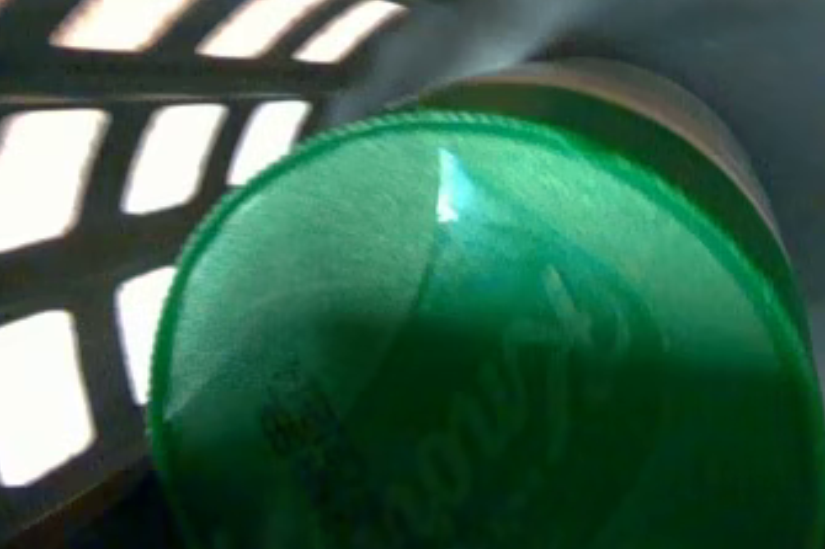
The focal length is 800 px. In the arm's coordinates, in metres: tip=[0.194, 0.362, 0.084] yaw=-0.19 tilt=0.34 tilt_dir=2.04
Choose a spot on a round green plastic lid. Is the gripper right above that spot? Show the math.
Round green plastic lid: pixel (488, 422)
Where the gripper would land: (494, 487)
Error right in the picture ≈ 0.003 m
Error up in the picture ≈ 0.017 m
Picture right, in the arm's axes = (cos(yaw), sin(yaw)) = (cos(-0.19), sin(-0.19)) = (0.982, -0.189)
Picture up, in the arm's axes = (-sin(yaw), cos(yaw)) = (0.189, 0.982)
Move = error right × picture right + error up × picture up = 0.003 × (0.982, -0.189) + 0.017 × (0.189, 0.982) = (0.006, 0.016) m
Goal = tip + move = (0.194, 0.362) + (0.006, 0.016) = (0.200, 0.378) m
Distance to move = √(0.006² + 0.016²) = 0.017 m
Lined up (within 0.02 m)? 0.017 < 0.02, so yes
